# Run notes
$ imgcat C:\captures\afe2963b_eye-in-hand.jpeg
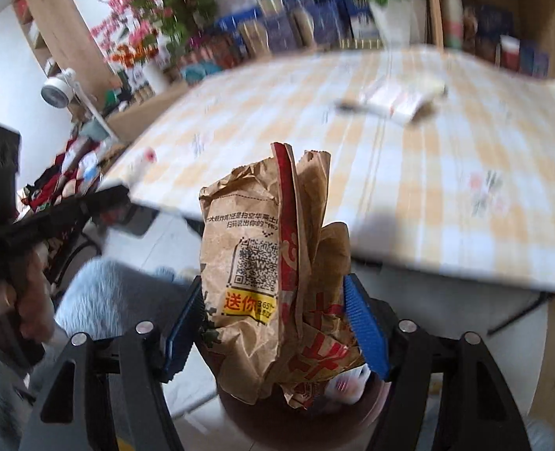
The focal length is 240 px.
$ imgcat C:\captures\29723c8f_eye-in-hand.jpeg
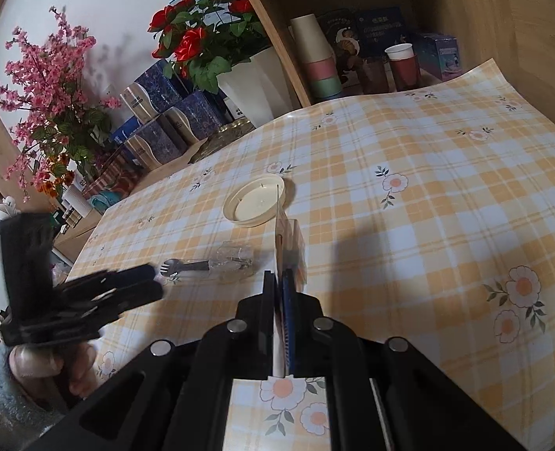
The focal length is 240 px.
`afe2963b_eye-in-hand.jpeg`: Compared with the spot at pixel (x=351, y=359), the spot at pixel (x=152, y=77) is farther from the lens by 88 cm.
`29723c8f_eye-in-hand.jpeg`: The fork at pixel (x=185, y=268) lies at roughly 30 cm from the camera.
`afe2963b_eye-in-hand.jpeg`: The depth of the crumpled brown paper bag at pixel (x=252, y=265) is 10 cm.
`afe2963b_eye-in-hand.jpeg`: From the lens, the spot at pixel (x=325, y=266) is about 12 cm away.
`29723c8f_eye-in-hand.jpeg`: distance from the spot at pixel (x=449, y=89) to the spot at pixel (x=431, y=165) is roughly 27 cm
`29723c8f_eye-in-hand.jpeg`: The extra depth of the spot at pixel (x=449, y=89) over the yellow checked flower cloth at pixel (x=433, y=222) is 14 cm.
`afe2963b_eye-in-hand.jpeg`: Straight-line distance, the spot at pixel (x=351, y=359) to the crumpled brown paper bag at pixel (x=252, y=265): 7 cm.
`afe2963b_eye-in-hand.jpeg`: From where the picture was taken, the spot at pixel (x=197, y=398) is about 59 cm away.
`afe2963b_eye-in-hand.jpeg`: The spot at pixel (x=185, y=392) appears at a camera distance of 61 cm.
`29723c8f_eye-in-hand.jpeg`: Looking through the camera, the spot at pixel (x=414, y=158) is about 26 cm away.
